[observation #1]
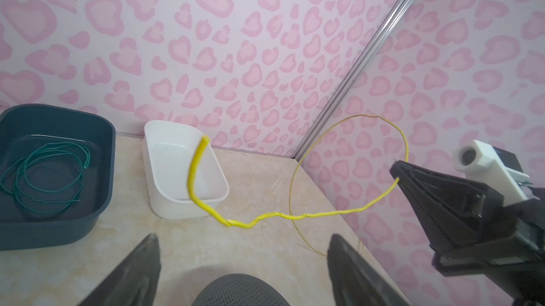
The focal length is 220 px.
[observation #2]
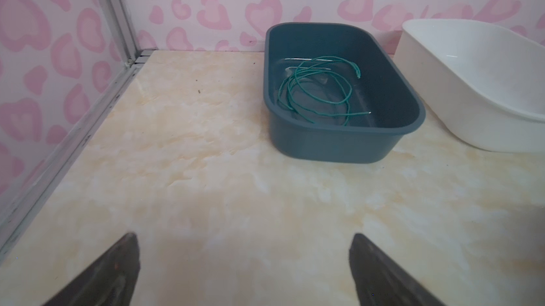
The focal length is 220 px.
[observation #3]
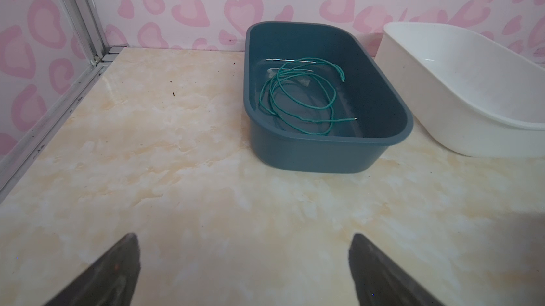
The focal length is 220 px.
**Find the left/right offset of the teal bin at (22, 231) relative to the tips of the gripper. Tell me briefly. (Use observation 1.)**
Approximately 25.6 centimeters to the left.

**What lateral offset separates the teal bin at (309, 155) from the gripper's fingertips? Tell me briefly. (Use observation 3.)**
Probably 6.6 centimeters to the right.

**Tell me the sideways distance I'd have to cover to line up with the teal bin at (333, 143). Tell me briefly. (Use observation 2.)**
For the teal bin at (333, 143): 9.4 centimeters to the right.

